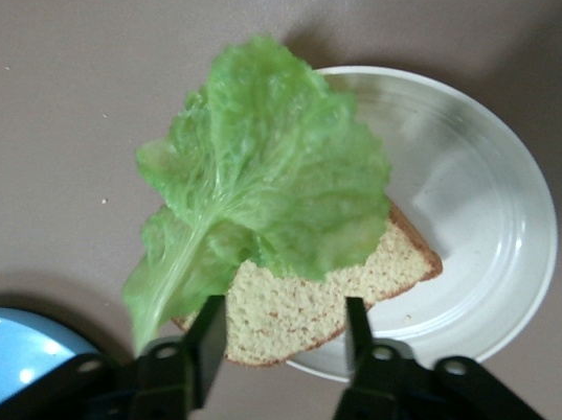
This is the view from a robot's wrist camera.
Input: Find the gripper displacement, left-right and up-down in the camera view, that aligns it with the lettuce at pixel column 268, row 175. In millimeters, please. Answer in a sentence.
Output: The move is 8 mm left and 57 mm up.
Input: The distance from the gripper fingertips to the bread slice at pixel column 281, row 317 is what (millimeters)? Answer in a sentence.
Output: Distance is 75 mm.
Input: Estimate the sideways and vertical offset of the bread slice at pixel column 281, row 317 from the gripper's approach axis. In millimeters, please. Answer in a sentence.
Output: The sideways and vertical offset from the gripper's axis to the bread slice at pixel column 281, row 317 is 8 mm left and 33 mm down.
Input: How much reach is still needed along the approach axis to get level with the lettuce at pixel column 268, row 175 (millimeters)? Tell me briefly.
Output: Around 12 mm forward.
